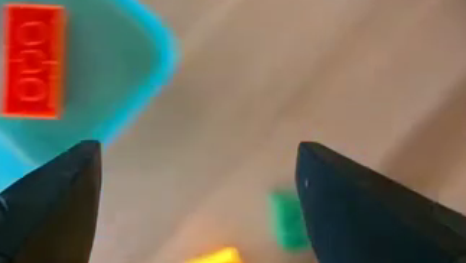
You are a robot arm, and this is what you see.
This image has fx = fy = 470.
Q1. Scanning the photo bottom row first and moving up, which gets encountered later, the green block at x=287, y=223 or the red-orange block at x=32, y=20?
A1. the red-orange block

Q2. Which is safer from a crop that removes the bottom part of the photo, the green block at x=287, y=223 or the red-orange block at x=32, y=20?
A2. the red-orange block

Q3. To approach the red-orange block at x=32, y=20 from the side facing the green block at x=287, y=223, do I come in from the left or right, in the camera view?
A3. right

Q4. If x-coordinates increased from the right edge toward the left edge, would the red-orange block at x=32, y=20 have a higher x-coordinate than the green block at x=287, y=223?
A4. yes

